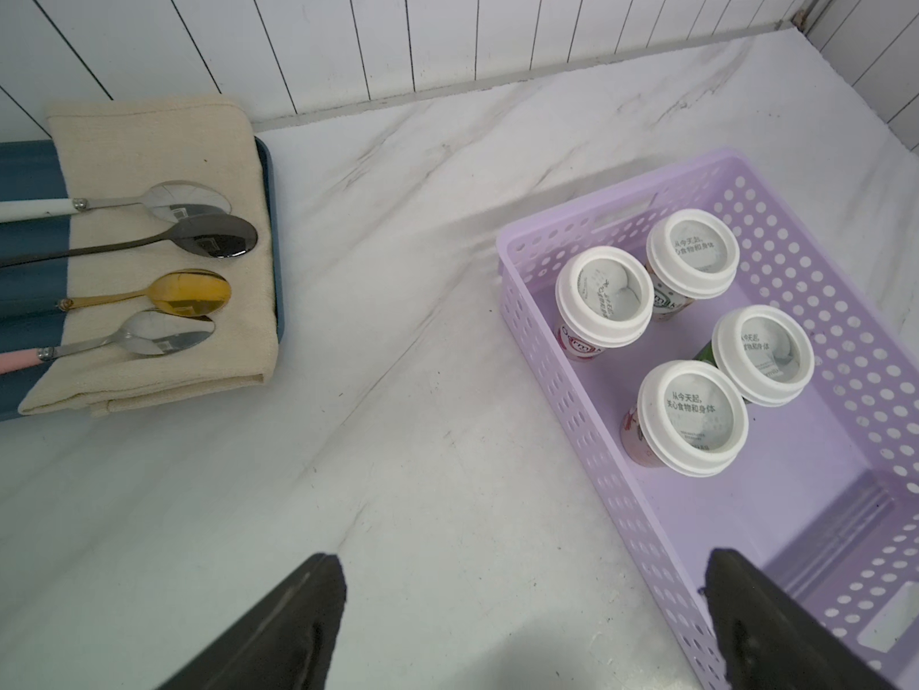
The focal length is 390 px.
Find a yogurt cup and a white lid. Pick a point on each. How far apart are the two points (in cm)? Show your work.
Yogurt cup: pixel (691, 240), depth ≈ 30.7 cm
White lid: pixel (695, 441), depth ≈ 24.9 cm
Offset across the image ≈ 13.8 cm
Depth offset = 30.7 - 24.9 = 5.8 cm
Straight-line distance = √(offset across the image² + depth offset²) = √(13.8² + 5.8²) = 15.0 cm
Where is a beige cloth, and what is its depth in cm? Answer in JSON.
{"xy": [128, 147], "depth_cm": 31.0}
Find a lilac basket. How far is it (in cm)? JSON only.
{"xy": [867, 499], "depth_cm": 33.3}
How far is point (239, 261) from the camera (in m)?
0.303
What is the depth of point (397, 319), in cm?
32.0
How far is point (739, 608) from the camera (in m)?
0.083
